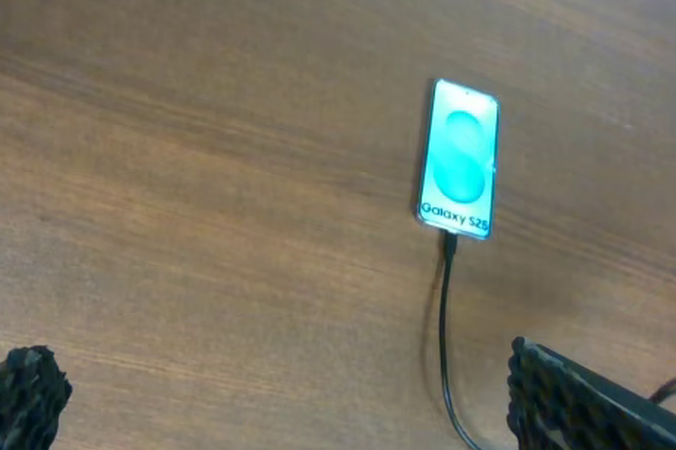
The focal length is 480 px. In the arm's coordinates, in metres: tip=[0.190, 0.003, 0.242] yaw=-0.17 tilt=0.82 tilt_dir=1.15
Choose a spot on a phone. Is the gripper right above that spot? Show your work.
Phone: pixel (457, 178)
Spot straight below the gripper: (193, 365)
Gap right in the picture ≈ 0.220 m
Gap up in the picture ≈ 0.159 m
Picture right, in the arm's axes = (cos(yaw), sin(yaw)) = (cos(-0.17), sin(-0.17)) = (0.986, -0.169)
Picture up, in the arm's axes = (-sin(yaw), cos(yaw)) = (0.169, 0.986)
Move = gap right × picture right + gap up × picture up = 0.220 × (0.986, -0.169) + 0.159 × (0.169, 0.986) = (0.244, 0.120) m
New position = tip + move = (0.190, 0.003) + (0.244, 0.120) = (0.434, 0.123) m
Distance to move = √(0.244² + 0.120²) = 0.272 m
Lined up (within 0.02 m)? 0.272 ≥ 0.02, so no
